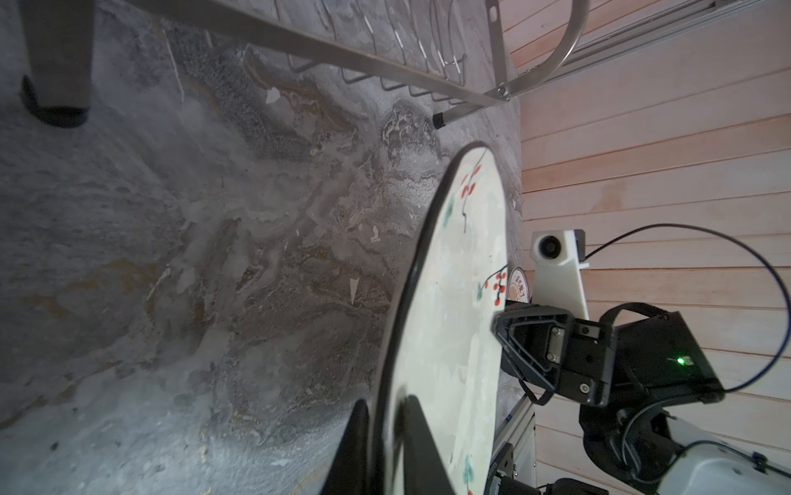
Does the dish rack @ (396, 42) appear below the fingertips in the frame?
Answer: No.
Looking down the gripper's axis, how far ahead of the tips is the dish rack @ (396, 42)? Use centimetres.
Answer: ~26.4 cm.
